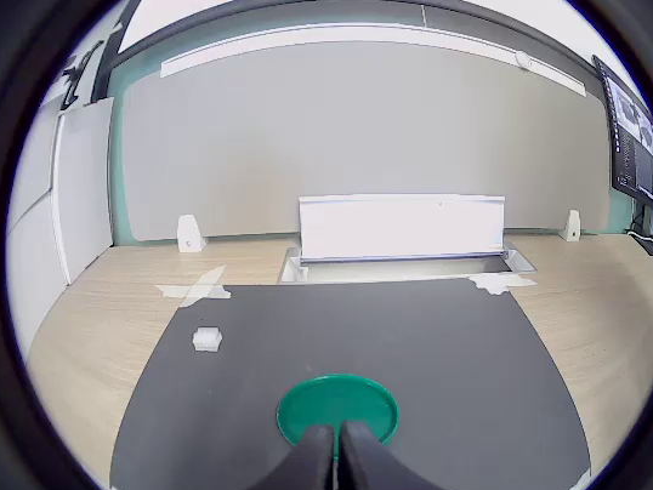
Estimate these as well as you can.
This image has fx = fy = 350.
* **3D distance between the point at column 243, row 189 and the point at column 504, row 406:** 17.7 inches
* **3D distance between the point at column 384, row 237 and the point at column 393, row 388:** 11.1 inches
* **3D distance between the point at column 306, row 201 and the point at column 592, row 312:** 17.4 inches
